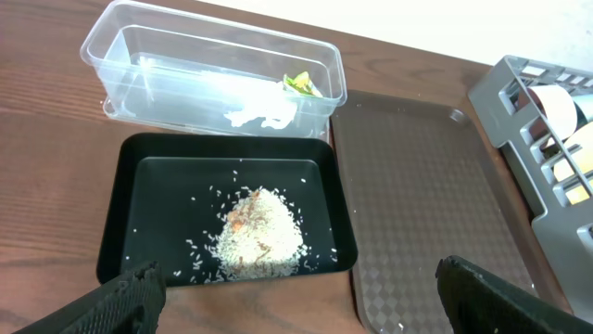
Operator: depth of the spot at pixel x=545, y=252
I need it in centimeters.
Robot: I'd estimate 46.7 cm.
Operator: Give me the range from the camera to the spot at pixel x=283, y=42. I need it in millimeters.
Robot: The spot at pixel x=283, y=42 sits about 456 mm away.
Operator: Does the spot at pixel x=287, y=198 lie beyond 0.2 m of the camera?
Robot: Yes
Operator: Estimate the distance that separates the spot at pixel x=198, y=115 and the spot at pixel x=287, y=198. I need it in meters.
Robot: 0.167 m or so.
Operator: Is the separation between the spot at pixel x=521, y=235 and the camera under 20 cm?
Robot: No
